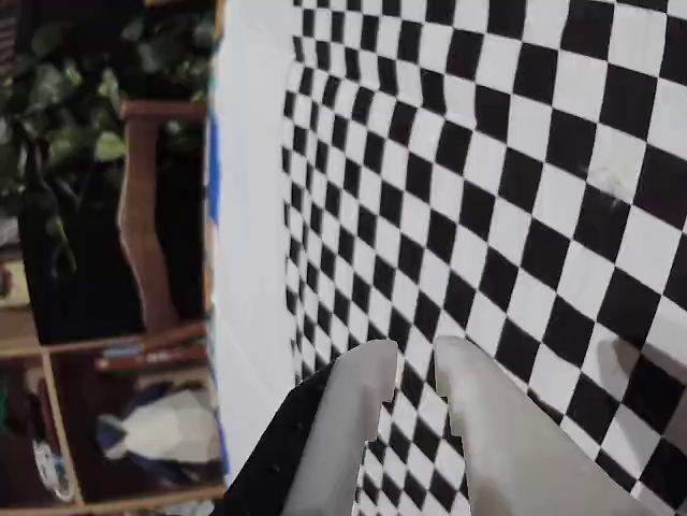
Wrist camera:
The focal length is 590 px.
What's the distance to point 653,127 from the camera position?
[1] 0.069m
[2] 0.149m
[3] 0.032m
[2] 0.149m
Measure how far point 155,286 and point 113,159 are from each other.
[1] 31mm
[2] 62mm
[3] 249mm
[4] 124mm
[3] 249mm
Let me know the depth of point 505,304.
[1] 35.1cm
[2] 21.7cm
[2] 21.7cm
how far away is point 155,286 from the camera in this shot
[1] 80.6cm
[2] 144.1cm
[1] 80.6cm
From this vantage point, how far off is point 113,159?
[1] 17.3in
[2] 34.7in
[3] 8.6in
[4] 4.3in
[2] 34.7in
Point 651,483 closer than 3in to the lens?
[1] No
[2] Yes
[1] No
